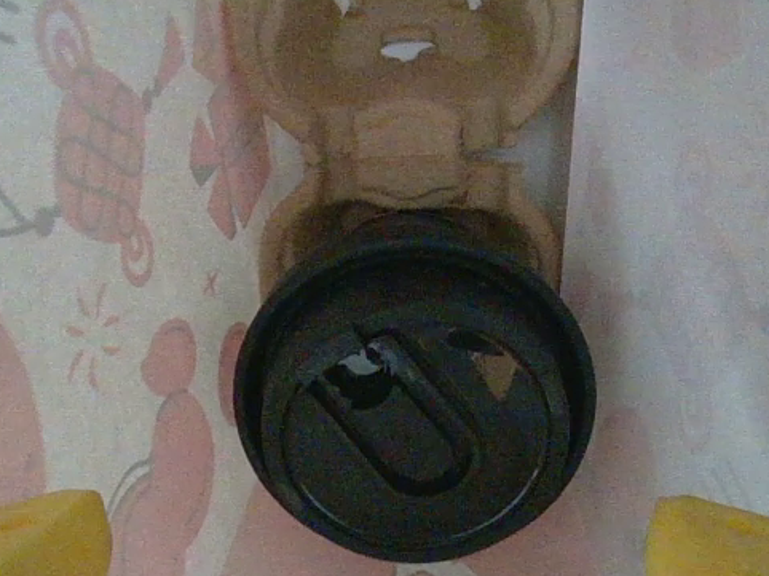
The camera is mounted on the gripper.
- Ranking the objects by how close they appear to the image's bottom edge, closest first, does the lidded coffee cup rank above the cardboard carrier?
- yes
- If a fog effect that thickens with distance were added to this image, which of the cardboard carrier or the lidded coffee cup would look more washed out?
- the cardboard carrier
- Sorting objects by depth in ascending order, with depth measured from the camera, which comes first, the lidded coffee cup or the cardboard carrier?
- the lidded coffee cup
